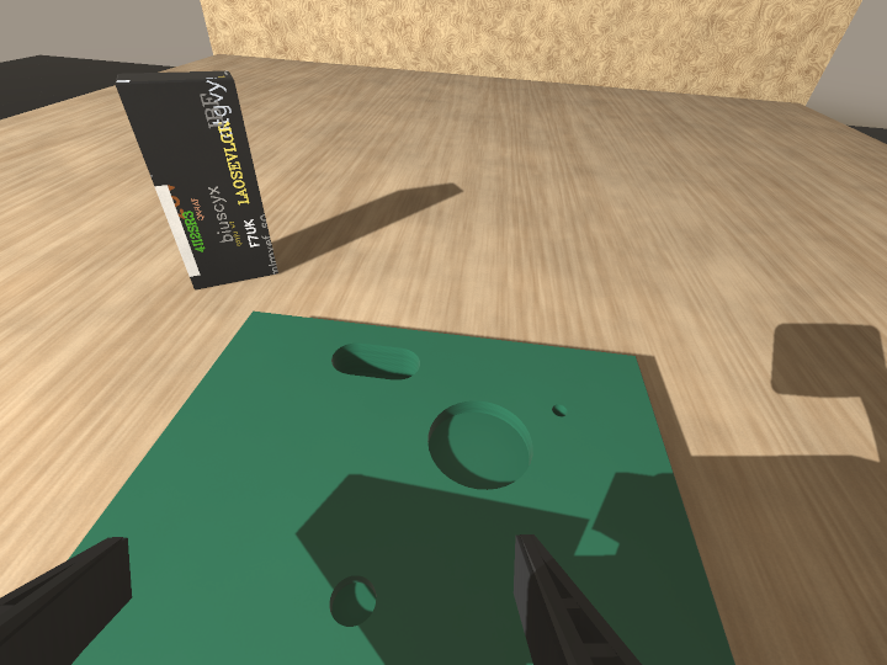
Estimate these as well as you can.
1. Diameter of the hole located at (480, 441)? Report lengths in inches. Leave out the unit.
1.5
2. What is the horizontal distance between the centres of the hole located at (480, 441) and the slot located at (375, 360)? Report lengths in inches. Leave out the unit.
2.3
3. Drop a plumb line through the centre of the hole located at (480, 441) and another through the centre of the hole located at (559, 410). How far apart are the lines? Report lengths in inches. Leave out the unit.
1.5
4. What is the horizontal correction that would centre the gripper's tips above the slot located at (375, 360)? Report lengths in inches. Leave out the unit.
3.9
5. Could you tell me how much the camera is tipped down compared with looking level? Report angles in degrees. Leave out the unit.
40
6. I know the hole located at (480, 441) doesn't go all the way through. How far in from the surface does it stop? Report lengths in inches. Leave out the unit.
0.3
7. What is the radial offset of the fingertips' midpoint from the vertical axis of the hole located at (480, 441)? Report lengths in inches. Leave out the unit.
2.8
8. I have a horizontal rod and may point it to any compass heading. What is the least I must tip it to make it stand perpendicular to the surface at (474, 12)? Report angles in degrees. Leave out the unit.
0
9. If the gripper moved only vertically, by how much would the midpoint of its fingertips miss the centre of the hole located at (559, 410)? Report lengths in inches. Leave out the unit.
4.1
